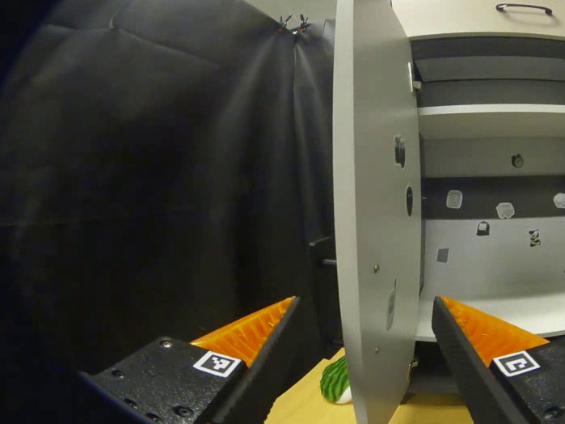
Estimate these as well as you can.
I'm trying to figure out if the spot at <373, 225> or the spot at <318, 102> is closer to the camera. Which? spot at <373, 225>
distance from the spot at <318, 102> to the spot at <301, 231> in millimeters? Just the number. 471
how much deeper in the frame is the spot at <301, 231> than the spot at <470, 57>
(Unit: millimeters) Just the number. 525
